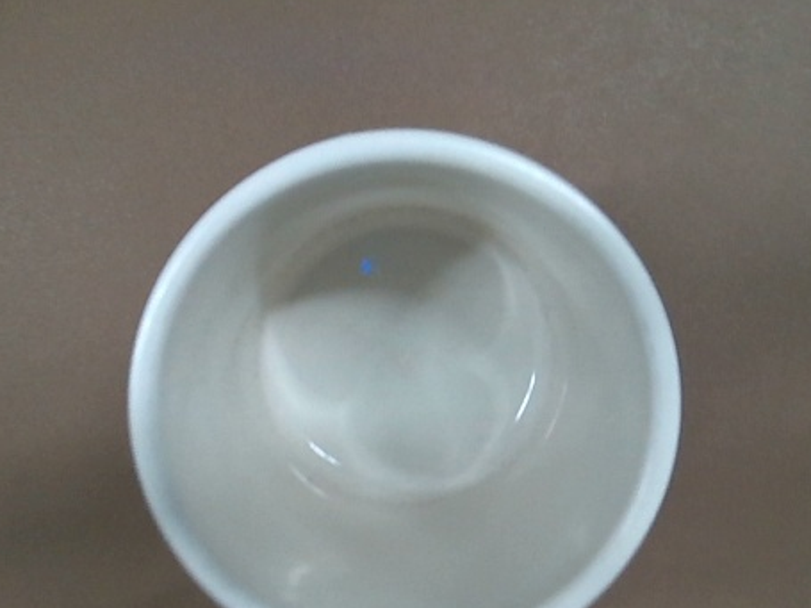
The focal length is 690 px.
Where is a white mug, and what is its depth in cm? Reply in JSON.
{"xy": [405, 378], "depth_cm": 19.5}
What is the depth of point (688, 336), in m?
0.201
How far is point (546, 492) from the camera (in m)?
0.174
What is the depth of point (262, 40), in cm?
19.1
